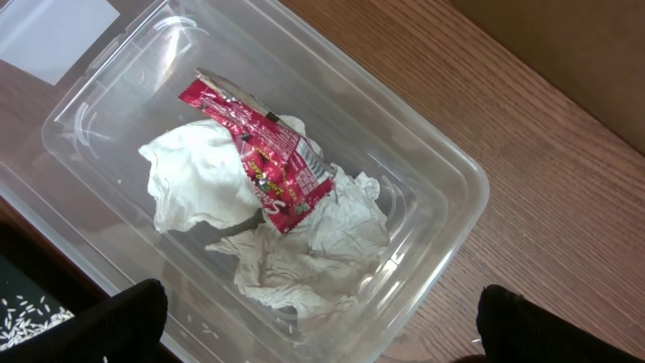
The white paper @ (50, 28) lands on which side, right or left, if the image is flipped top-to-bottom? left
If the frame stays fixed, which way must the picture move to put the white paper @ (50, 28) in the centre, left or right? right
